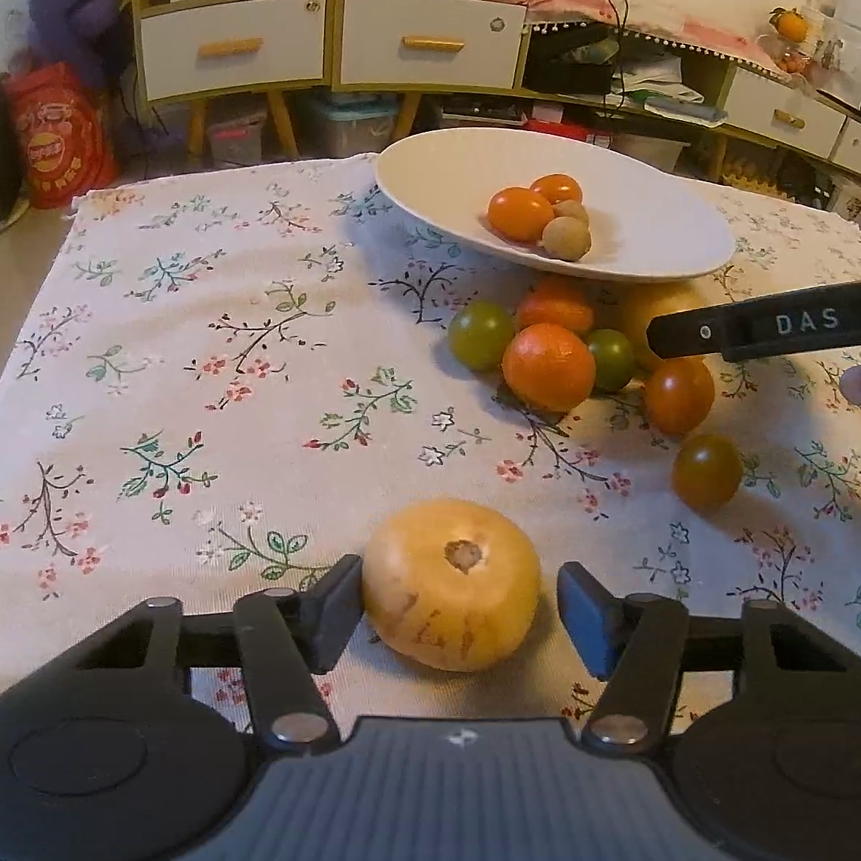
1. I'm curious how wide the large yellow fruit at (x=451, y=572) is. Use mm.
46 mm.
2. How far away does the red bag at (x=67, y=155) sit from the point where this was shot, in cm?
80.6 cm.
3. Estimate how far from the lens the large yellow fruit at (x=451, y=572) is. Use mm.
132 mm.
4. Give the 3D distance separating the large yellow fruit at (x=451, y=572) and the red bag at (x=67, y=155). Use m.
1.259 m.
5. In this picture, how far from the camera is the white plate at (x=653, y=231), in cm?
30.3 cm.
